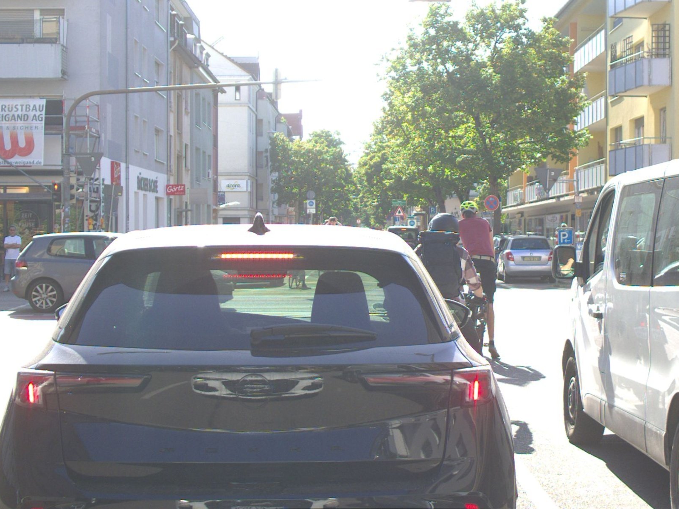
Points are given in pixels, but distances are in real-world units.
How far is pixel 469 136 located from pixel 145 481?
5635cm

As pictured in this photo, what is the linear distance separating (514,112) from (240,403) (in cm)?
4824

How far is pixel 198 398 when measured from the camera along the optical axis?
4.57 metres

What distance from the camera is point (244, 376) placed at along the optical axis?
4.55 m

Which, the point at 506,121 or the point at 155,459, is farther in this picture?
the point at 506,121

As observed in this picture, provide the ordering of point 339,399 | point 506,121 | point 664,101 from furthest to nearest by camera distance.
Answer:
point 506,121 > point 664,101 > point 339,399

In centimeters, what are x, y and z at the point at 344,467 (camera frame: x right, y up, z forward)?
(1, -66, 451)

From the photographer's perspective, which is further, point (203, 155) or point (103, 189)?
point (203, 155)

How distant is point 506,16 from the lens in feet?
186

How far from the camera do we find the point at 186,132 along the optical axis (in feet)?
218

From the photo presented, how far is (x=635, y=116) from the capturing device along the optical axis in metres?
56.0

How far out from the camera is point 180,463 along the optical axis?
4.62m

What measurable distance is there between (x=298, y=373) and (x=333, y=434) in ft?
0.73

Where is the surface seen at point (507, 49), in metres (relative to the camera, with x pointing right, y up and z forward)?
(6.63, 8.04, 57.21)

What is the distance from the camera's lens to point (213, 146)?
253 ft

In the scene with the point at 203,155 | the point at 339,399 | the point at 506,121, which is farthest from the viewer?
the point at 203,155

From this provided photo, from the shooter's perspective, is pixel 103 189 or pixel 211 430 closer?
pixel 211 430

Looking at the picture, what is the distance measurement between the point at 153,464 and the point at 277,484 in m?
0.41

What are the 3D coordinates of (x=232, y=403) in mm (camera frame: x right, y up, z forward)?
(-337, -467, 4599)

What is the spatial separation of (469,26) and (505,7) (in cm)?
178

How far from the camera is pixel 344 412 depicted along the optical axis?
457 centimetres

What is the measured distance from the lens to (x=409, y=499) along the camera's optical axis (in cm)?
462

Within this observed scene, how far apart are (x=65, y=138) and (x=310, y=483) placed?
42.3 m
